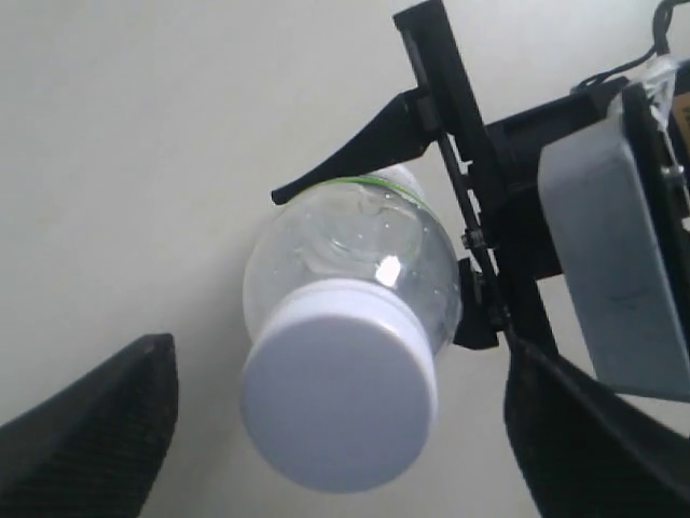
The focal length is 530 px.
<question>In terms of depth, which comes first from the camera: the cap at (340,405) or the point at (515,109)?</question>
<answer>The cap at (340,405).</answer>
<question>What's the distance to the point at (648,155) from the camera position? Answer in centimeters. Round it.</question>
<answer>13 cm.</answer>
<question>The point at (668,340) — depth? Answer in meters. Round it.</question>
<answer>0.14 m.</answer>
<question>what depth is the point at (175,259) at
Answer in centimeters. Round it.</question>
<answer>31 cm.</answer>
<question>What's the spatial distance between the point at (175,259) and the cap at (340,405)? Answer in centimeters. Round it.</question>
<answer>22 cm.</answer>
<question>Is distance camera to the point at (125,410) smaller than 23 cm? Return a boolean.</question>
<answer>True</answer>
